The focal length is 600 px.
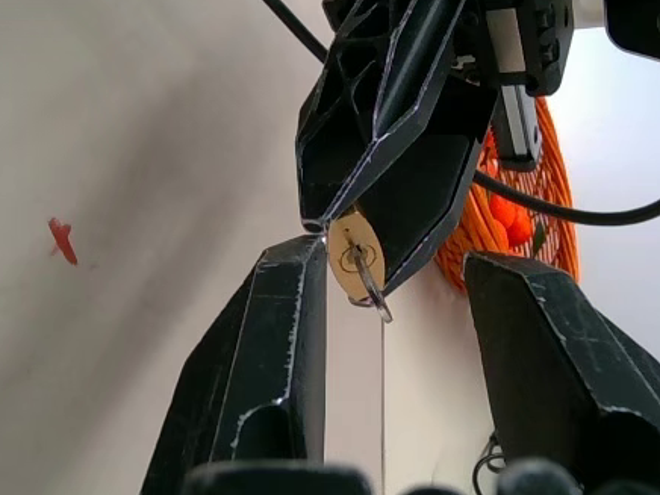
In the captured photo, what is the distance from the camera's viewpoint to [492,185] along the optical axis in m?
0.25

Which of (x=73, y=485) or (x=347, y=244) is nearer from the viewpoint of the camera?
(x=347, y=244)

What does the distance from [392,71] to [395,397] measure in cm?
29.1

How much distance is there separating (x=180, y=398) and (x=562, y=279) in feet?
0.17

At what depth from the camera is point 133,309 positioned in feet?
0.73

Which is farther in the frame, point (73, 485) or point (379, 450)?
point (379, 450)

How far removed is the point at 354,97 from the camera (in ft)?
0.39

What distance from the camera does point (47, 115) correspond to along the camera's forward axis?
20.9 centimetres

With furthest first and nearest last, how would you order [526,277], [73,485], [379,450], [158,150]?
[379,450]
[158,150]
[73,485]
[526,277]

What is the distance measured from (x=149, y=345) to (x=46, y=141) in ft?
0.26

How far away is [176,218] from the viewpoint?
0.25 m

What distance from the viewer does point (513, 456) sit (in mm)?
82

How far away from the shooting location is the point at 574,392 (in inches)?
2.57

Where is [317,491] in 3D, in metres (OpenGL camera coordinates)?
(-0.001, -0.023, -0.057)

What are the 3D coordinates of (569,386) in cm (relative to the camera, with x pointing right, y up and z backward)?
(2.7, -1.6, -6.6)

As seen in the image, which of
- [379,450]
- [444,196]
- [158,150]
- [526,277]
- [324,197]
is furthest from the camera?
[379,450]

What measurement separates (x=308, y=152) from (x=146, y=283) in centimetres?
13.0

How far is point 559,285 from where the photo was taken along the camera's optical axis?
0.08 metres

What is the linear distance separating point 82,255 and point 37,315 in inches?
1.06

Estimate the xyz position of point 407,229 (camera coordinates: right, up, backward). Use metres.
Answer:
(0.019, 0.004, -0.141)

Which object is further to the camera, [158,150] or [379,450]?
[379,450]

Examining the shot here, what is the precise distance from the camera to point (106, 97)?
0.23m

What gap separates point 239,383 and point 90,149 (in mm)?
181
